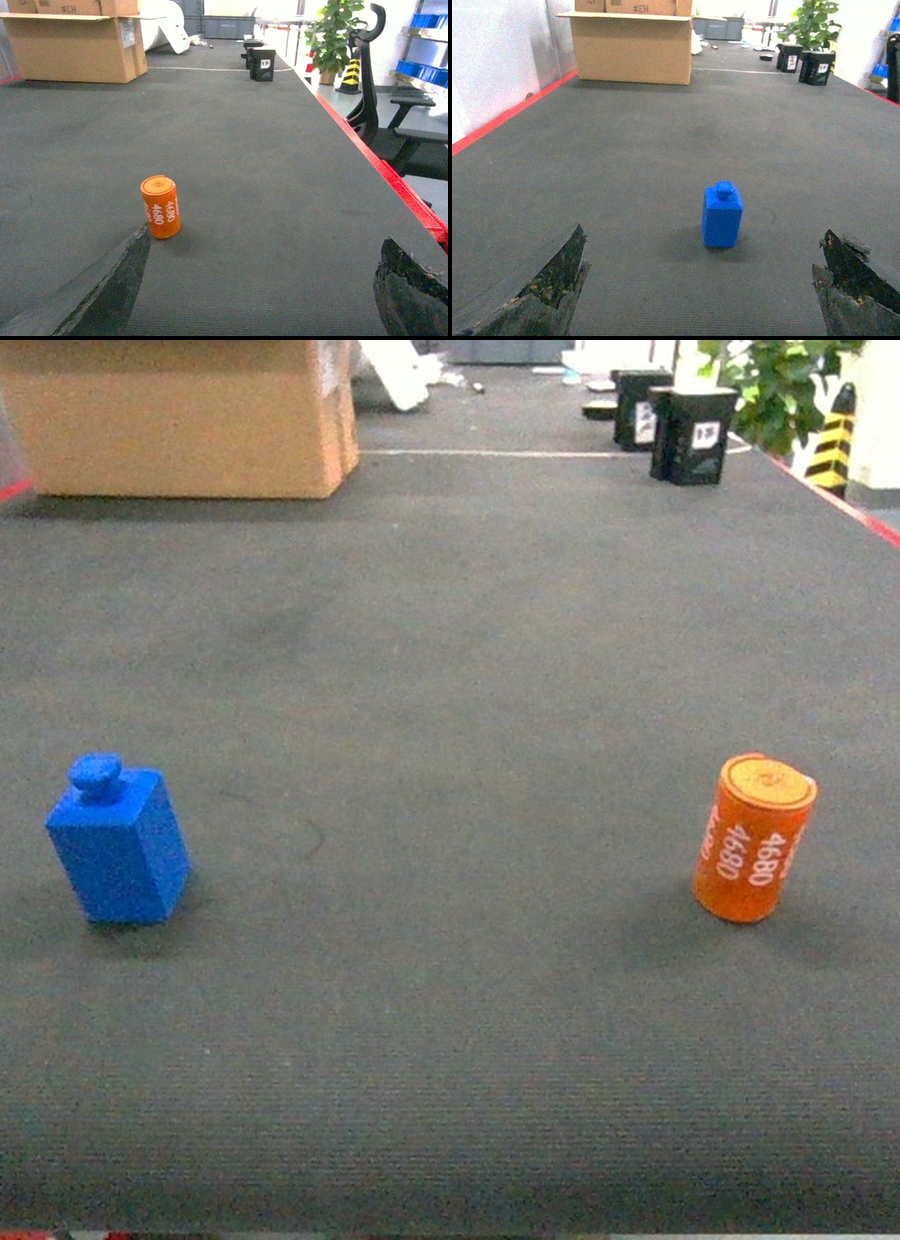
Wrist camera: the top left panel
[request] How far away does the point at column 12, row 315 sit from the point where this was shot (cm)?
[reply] Estimated at 30.7 centimetres.
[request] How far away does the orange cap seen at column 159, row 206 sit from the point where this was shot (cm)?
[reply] Estimated at 36.8 centimetres.
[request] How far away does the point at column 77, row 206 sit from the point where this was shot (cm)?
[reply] Estimated at 45.9 centimetres.
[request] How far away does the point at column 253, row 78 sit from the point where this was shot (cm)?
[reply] Estimated at 127.0 centimetres.
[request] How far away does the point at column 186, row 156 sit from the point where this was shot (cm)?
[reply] Estimated at 62.6 centimetres.
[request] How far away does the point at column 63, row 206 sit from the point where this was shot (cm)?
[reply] Estimated at 46.0 centimetres.
